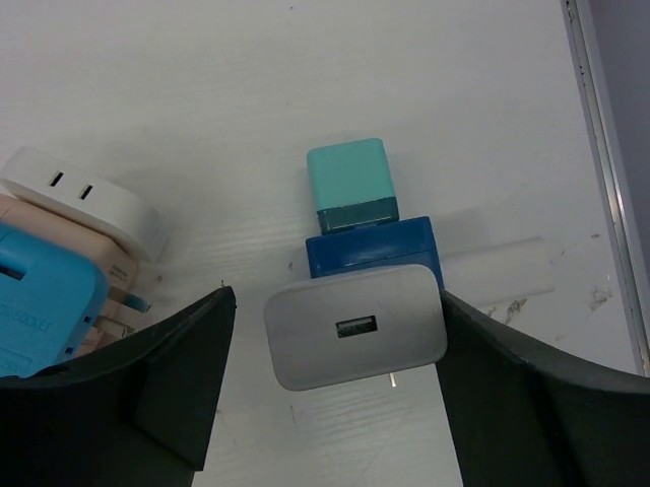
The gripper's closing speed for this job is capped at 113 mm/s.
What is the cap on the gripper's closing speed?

The closing speed is capped at 113 mm/s.

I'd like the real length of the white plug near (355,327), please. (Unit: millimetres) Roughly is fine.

54 millimeters

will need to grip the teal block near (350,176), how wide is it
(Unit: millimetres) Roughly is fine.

41 millimeters

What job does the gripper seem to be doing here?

It seems to be picking up or stacking small plug-like adapters and blocks on a white surface.

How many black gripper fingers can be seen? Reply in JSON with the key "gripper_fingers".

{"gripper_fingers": 2}

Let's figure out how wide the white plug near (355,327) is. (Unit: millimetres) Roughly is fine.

32 millimeters

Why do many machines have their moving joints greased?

Grease cuts friction between the moving parts, so they wear more slowly and run more smoothly.

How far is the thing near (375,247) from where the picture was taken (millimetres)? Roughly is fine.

188 millimeters

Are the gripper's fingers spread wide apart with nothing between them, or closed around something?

They are closed around a pale grey item with rounded corners.

